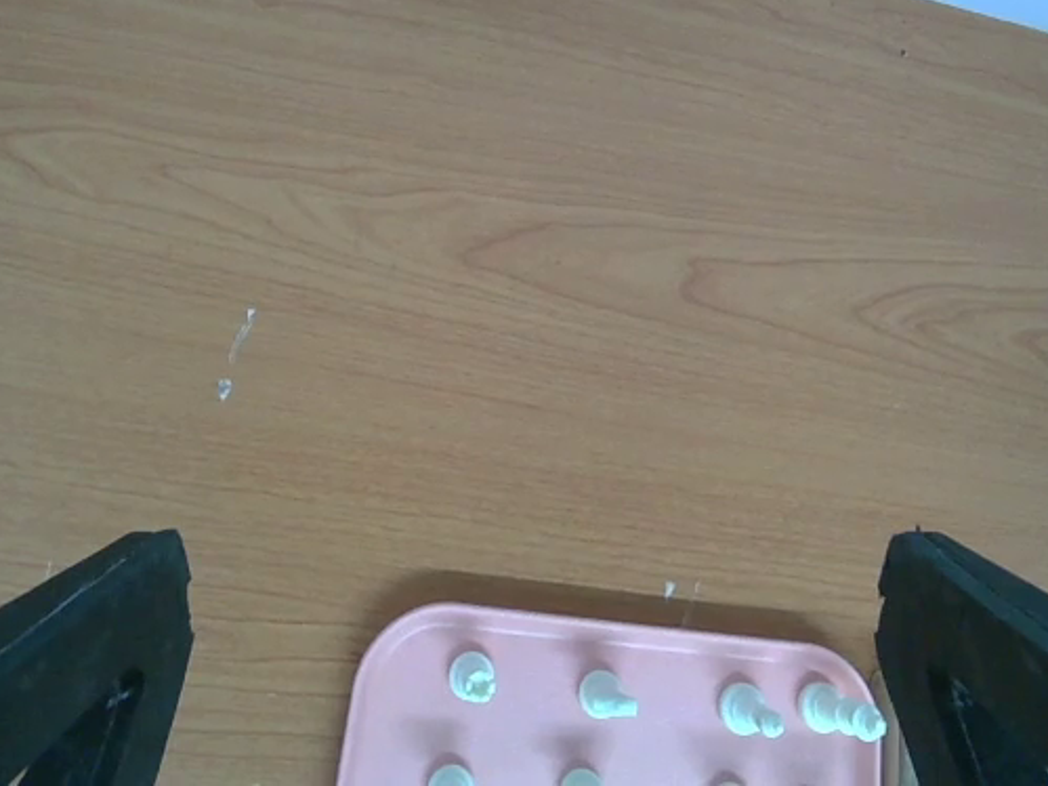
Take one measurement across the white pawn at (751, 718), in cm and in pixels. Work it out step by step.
True span ≈ 2.6 cm
Opposite edges: (727, 688), (766, 737)
Span in the image = √((766 − 727)² + (737 − 688)²) = 63 px
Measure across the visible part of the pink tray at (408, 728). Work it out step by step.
True span ≈ 21.5 cm
Opposite edges: (353, 694), (870, 694)
Span in the image = 870 − 353 = 517 px
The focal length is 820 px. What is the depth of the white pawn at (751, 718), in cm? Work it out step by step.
Distance = focal length × true span ÷ span in the image = 820 × 2.6 ÷ 63 = 33.8 cm
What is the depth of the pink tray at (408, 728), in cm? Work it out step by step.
Distance = focal length × true span ÷ span in the image = 820 × 21.5 ÷ 517 = 34.1 cm
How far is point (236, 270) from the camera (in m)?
0.352
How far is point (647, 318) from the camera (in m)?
0.385
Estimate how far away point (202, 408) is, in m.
0.334
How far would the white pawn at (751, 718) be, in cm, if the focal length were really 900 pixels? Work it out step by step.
Distance = focal length × true span ÷ span in the image = 900 × 2.6 ÷ 63 = 37.1 cm
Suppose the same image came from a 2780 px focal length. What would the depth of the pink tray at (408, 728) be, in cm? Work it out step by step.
Distance = focal length × true span ÷ span in the image = 2780 × 21.5 ÷ 517 = 115.6 cm
